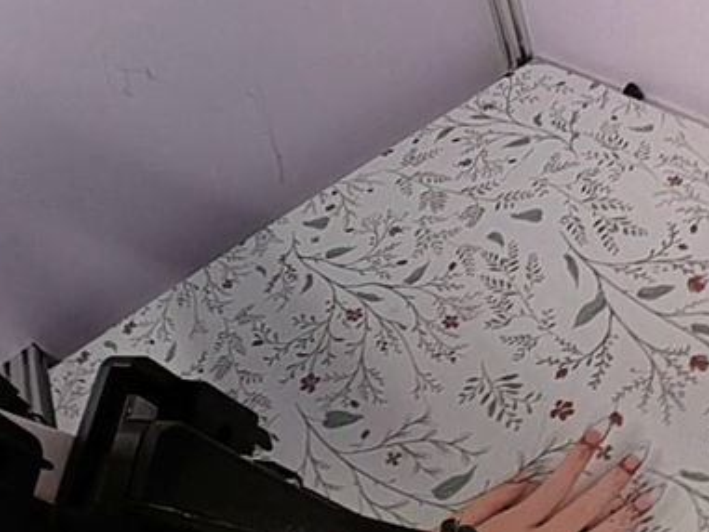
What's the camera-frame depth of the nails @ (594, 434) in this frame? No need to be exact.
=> About 37 centimeters
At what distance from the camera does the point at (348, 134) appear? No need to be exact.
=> About 77 centimeters
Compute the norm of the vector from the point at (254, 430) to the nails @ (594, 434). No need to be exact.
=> About 26 centimeters
